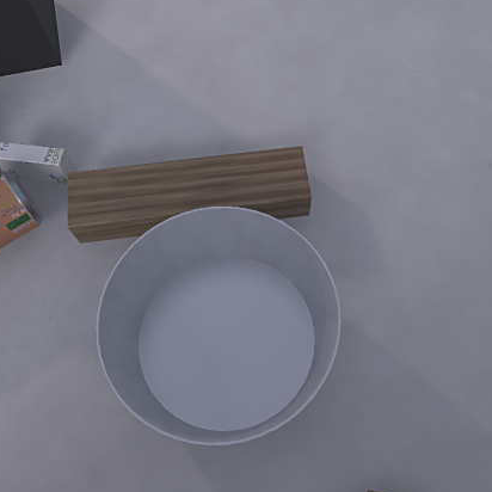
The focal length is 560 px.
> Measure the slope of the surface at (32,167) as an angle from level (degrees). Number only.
89
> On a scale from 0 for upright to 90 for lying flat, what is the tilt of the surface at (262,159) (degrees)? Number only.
90
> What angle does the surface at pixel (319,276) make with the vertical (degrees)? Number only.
6
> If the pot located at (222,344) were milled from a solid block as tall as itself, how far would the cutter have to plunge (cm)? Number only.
6.6
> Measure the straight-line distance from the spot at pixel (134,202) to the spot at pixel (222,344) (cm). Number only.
12.9
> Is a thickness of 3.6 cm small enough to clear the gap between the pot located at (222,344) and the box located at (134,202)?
No
